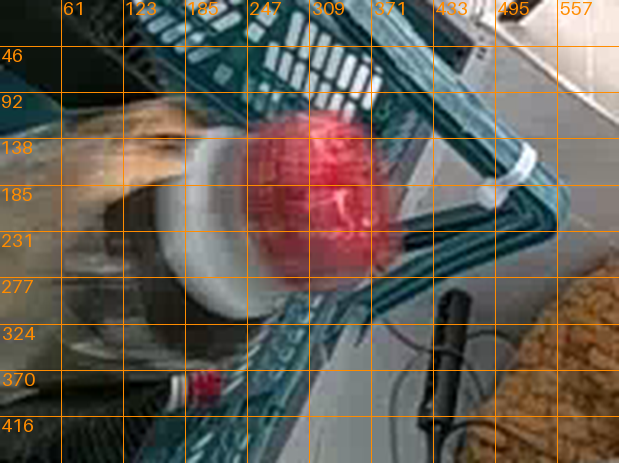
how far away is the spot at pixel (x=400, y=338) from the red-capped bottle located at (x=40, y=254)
Roughly 118.5 centimeters.

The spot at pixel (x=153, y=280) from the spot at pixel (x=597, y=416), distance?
Roughly 99.1 centimeters.

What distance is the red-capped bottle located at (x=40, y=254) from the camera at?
Roughly 13.8 centimeters.

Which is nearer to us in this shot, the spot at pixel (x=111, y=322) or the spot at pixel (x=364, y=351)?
The spot at pixel (x=111, y=322).

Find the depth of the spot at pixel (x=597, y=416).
Roughly 97.9 centimeters.

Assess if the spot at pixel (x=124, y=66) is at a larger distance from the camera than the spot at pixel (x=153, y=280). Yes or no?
Yes.

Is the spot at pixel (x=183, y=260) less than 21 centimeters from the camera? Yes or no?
Yes.

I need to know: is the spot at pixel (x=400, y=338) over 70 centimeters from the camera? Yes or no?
Yes.

